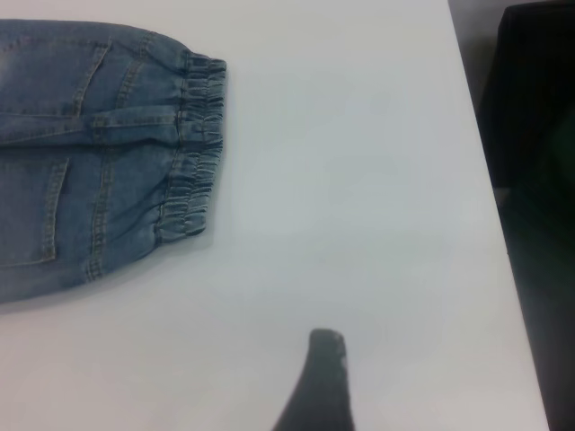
At what distance from the camera does the spot at (123, 18) appear?
1) 62.0 centimetres
2) 36.9 centimetres
1) 62.0 centimetres
At what distance from the camera does the spot at (296, 39) appear?
1) 40.8 centimetres
2) 27.8 centimetres
3) 18.9 centimetres
4) 60.0 centimetres
4) 60.0 centimetres
At what distance from the camera does the spot at (178, 236) appear?
1) 69.9 centimetres
2) 45.5 centimetres
3) 107.5 centimetres
4) 29.6 centimetres
2) 45.5 centimetres
At what distance from the camera does the spot at (131, 408) appear?
1) 39.2 centimetres
2) 10.9 centimetres
3) 20.7 centimetres
1) 39.2 centimetres
At what distance from the camera does the spot at (482, 317) appear?
1) 42.4 centimetres
2) 77.6 centimetres
3) 259.9 centimetres
4) 142.0 centimetres
1) 42.4 centimetres
At what distance from the camera does the spot at (373, 365) appear?
1) 40.5 centimetres
2) 21.7 centimetres
3) 141.6 centimetres
4) 75.7 centimetres
1) 40.5 centimetres
Tell me the distance from the camera to the spot at (153, 303).
1) 13.7 centimetres
2) 43.6 centimetres
3) 24.5 centimetres
4) 77.6 centimetres
2) 43.6 centimetres
Between the spot at (178, 236) and the spot at (296, 39), how far is it?
1) 95.0 centimetres
2) 63.0 centimetres
3) 27.7 centimetres
4) 41.7 centimetres
3) 27.7 centimetres
